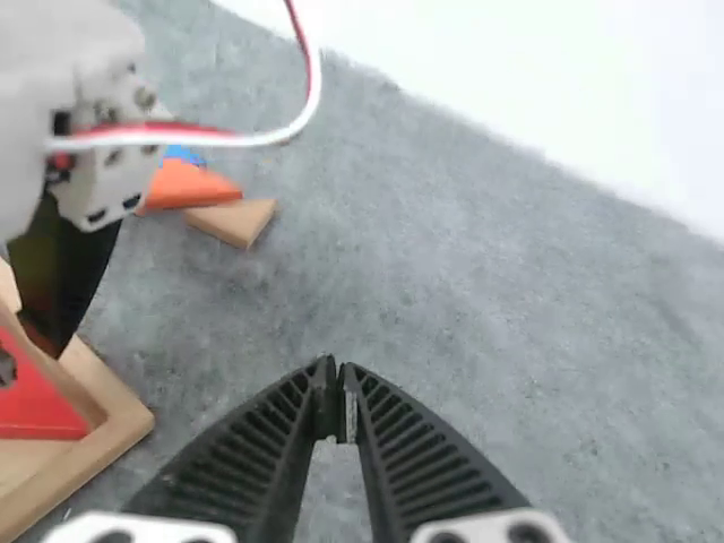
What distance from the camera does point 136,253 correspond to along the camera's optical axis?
0.723 ft

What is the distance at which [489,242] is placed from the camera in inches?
11.29

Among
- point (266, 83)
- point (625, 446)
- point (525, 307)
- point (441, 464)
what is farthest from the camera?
point (266, 83)

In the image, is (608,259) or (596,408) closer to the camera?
(596,408)

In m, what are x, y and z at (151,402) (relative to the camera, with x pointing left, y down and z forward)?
(0.080, 0.047, 0.184)

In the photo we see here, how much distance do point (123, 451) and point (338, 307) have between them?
0.10 metres

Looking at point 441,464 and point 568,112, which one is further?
point 568,112

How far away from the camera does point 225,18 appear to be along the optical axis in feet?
1.22

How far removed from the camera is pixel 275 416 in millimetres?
102

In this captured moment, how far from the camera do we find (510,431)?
8.50 inches

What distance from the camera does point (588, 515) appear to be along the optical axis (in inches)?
7.98

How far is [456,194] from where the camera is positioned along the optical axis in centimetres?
30.6

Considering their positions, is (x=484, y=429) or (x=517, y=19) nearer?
(x=484, y=429)

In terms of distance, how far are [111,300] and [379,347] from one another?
11.1 cm

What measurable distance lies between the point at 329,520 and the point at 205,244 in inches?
5.09

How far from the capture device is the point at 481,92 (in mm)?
379

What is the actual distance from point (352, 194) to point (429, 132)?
0.320 feet

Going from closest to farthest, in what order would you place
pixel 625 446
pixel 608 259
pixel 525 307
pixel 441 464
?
pixel 441 464
pixel 625 446
pixel 525 307
pixel 608 259

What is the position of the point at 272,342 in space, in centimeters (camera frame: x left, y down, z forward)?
(4.2, 2.9, 21.2)

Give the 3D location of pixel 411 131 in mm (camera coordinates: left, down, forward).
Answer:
(-26, -94, 342)

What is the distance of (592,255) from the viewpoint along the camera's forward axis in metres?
0.30

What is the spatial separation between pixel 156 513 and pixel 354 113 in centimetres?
29.6

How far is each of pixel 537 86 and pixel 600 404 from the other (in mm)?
232
